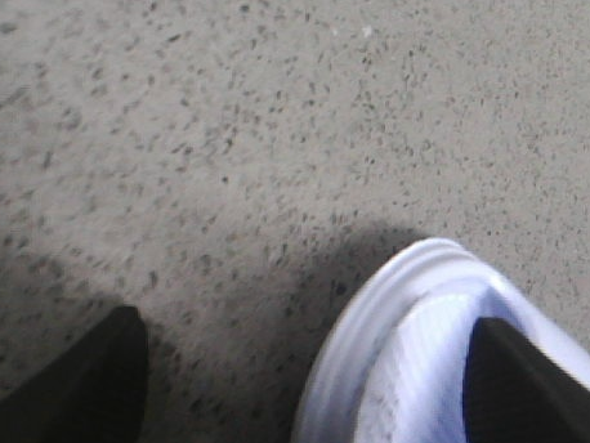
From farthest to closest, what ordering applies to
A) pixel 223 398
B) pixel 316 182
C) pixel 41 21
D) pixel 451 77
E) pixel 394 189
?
pixel 451 77
pixel 394 189
pixel 316 182
pixel 223 398
pixel 41 21

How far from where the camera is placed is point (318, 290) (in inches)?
6.45

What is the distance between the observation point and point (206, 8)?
146mm

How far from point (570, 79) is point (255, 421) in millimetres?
204

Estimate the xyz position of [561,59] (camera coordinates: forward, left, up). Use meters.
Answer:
(0.263, -0.112, 0.068)

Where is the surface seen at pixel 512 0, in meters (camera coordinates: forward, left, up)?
(0.240, -0.084, 0.085)

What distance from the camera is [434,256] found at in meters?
0.16

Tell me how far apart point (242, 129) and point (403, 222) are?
0.06 meters

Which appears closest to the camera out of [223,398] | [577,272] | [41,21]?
[41,21]

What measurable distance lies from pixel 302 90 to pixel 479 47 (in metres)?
0.09

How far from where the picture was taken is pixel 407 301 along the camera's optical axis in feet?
0.47

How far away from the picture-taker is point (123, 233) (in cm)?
13.0

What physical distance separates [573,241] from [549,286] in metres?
0.03

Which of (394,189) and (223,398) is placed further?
(394,189)

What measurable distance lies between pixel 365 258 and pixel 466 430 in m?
0.07

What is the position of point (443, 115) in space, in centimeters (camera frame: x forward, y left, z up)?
(20.5, -4.9, 3.5)

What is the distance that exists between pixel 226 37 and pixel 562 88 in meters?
0.17

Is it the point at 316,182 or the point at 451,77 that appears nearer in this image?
the point at 316,182

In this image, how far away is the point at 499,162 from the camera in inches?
8.89

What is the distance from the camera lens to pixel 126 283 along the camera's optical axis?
0.13 m

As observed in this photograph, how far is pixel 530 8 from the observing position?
0.25m

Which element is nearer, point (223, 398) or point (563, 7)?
point (223, 398)

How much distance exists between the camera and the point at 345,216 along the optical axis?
172mm
